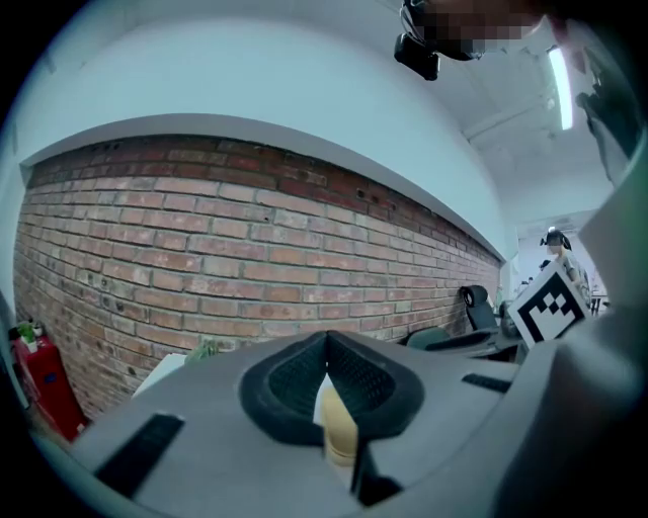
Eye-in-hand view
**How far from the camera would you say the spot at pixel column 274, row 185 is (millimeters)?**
That's 455 millimeters.

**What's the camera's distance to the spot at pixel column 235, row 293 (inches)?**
Its depth is about 15.5 inches.

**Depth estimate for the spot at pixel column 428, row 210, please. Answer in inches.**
30.2 inches, roughly.

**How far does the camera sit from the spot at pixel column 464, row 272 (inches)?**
37.2 inches, roughly.

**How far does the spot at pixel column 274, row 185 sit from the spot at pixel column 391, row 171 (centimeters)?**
~40.9 centimeters

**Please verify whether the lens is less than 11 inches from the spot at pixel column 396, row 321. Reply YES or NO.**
NO.

